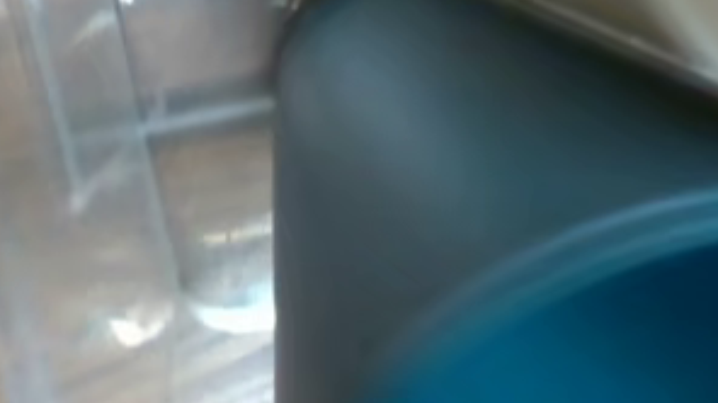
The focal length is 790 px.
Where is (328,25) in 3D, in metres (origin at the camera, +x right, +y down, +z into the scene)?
(-0.009, -0.047, 0.214)

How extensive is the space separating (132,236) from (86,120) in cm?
4.1

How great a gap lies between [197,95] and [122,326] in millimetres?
84

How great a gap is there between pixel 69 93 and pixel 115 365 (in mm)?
97

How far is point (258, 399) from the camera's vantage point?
0.279 meters

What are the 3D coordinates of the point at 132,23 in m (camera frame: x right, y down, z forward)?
(-0.068, -0.053, 0.229)

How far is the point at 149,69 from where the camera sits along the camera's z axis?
0.768 feet

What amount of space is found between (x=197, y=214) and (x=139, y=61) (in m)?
0.053

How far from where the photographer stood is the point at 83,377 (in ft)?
0.866

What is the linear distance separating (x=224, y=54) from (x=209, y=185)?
4.2 cm

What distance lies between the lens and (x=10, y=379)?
25.9cm

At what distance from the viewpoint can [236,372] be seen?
0.900 ft

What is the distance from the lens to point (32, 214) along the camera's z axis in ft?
0.793

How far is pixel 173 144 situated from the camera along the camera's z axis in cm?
24.3

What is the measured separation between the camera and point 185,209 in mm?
251

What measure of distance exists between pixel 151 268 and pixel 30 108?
0.065 m

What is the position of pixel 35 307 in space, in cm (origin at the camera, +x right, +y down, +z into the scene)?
(-10.9, 3.6, 25.2)

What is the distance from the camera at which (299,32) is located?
0.761 feet
